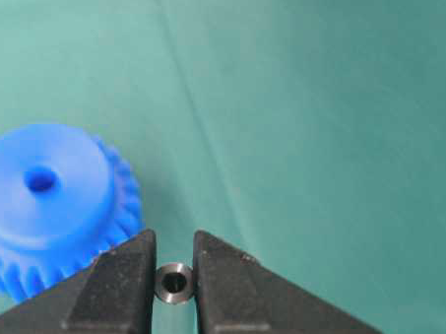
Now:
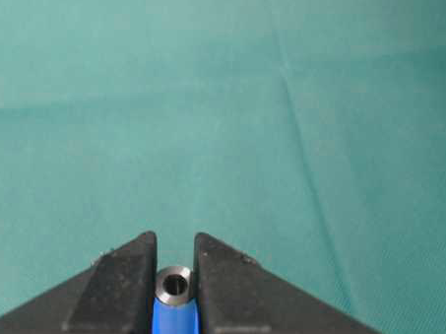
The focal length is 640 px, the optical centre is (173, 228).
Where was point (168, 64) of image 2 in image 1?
out of view
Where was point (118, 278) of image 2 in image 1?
on the gripper
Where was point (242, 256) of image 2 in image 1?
on the gripper
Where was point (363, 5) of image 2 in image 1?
out of view
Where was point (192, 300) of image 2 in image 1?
moved
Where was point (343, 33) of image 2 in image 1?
out of view
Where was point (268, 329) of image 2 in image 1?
on the gripper
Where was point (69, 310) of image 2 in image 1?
on the gripper
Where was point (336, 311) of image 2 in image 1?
on the gripper
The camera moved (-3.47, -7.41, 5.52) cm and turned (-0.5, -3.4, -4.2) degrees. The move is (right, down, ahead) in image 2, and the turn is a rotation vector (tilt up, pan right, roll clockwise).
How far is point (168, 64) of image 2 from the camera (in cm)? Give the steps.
Same point in image 1: out of view, so can't triangulate
Depth ≈ 34.3 cm
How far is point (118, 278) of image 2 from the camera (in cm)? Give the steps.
Same point in image 1: it moves with the camera, so can't triangulate
Depth ≈ 11.8 cm
